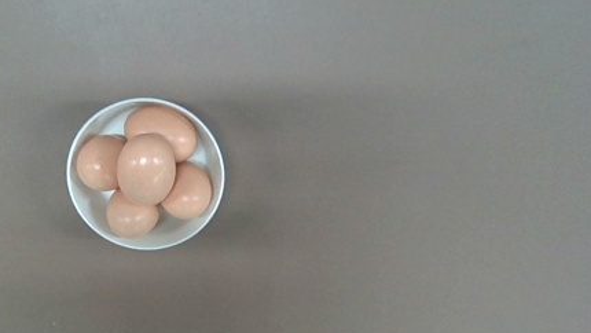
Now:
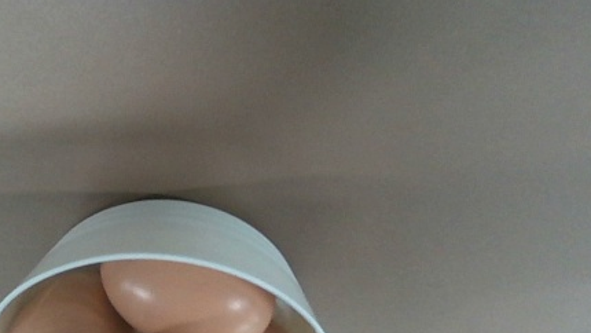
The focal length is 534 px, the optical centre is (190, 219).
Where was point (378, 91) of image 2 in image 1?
[240, 63]
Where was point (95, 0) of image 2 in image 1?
[135, 18]
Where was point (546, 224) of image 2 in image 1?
[315, 131]
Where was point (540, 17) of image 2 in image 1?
[294, 38]
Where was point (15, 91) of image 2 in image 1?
[96, 52]
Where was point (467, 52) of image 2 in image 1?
[271, 49]
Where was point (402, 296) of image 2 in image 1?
[258, 169]
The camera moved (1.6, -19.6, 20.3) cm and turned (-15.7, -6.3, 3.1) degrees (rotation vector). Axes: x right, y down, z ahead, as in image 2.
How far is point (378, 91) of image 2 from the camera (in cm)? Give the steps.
Match in image 1: (240, 63)
Lens distortion: small
Corrected for the turn = (240, 63) rotated by (15.7, 6.3, -3.1) degrees = (297, -124)
Disparity in y = -124 − 91 = -215 px
Pixels from centre = -124 − 219 = -343 px
Depth = (focal length × move down − pixels from centre × move ahead) ÷ disparity = (534 × (-19.6) − (-343) × 20.3) ÷ (-215) = (-10466.4 − (-6962.9)) ÷ (-215) = -3503.5 ÷ (-215) = 16.3 cm
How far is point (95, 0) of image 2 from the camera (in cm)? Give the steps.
Match in image 1: (135, 18)
Lens distortion: small
Corrected for the turn = (135, 18) rotated by (15.7, 6.3, -3.1) degrees = (173, -169)
Disparity in y = -169 − 0 = -169 px
Pixels from centre = -169 − 219 = -388 px
Depth = (focal length × move down − pixels from centre × move ahead) ÷ disparity = (534 × (-19.6) − (-388) × 20.3) ÷ (-169) = (-10466.4 − (-7876.4)) ÷ (-169) = -2590 ÷ (-169) = 15.3 cm
